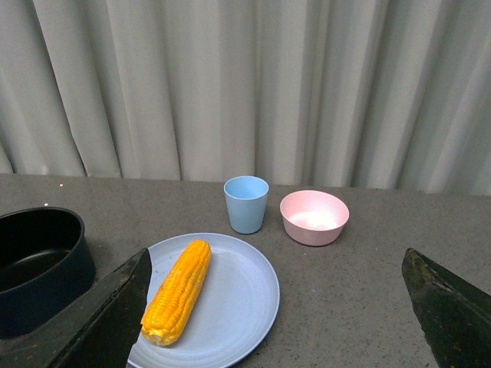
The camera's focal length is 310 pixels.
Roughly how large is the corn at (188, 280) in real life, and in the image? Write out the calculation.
Physical span ≈ 15.4 cm
Endpoints: (152, 341), (209, 245)
Apparent span = √((209 − 152)² + (341 − 245)²) = 112 px
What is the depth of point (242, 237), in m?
0.54
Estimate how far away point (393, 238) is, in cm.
53.5
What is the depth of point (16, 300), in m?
0.34
